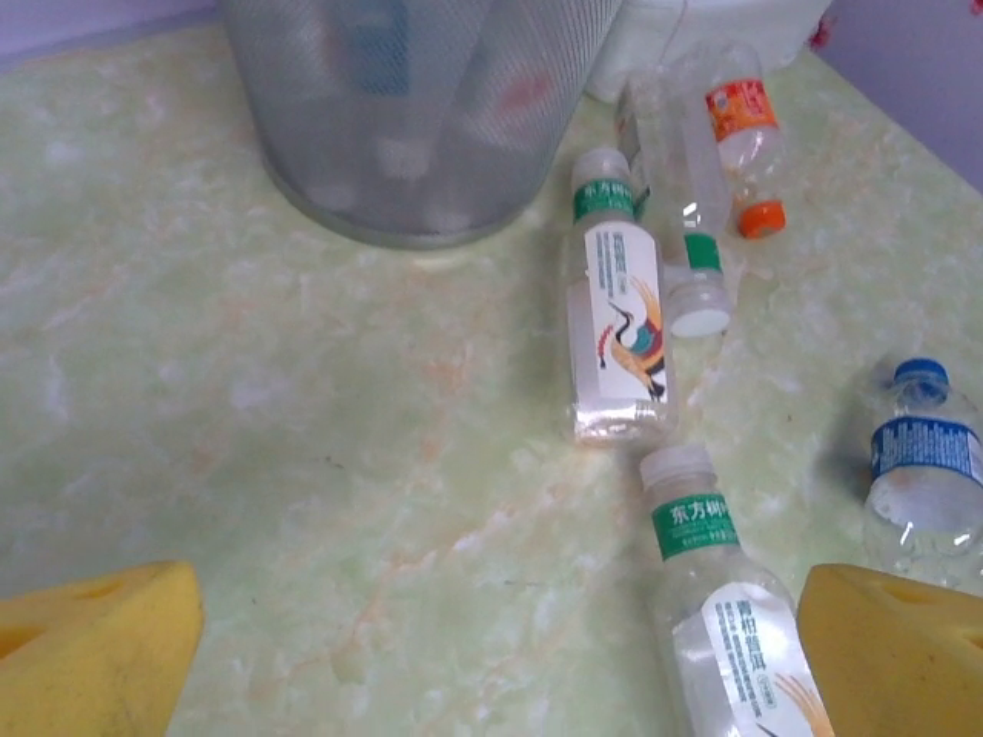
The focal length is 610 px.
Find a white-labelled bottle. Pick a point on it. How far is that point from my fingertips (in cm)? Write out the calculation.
Where the fingertips would meet: pixel (498, 556), depth ≈ 9.5 cm
White-labelled bottle: pixel (622, 399), depth ≈ 31.7 cm
Forward = object depth − fingertip depth = 31.7 − 9.5 = 22.2 cm
Right of the fingertips ≈ 6.8 cm
Down from the fingertips ≈ -1.3 cm
Distance = √(forward² + right² + down²) = √(22.2² + 6.8² + (-1.3)²) = 23.3 cm
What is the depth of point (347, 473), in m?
0.33
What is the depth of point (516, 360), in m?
0.38
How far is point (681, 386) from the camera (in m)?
0.40
